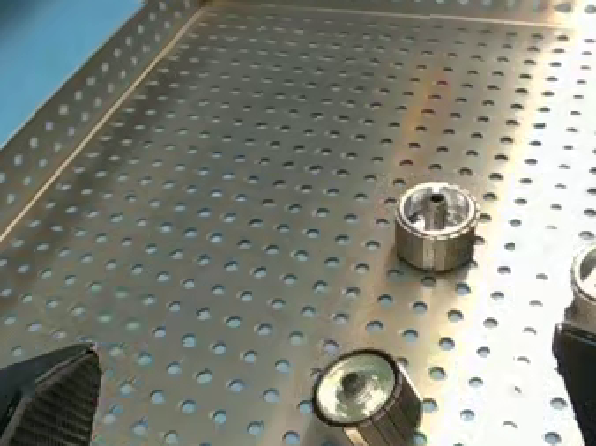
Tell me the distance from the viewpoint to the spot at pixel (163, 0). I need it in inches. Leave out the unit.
19.8
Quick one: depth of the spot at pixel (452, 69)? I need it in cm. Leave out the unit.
45.4
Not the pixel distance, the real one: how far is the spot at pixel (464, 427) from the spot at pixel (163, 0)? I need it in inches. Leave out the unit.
14.6
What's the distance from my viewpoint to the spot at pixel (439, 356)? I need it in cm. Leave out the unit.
29.6
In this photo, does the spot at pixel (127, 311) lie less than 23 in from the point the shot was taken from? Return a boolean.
True
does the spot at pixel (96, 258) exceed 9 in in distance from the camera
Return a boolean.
True
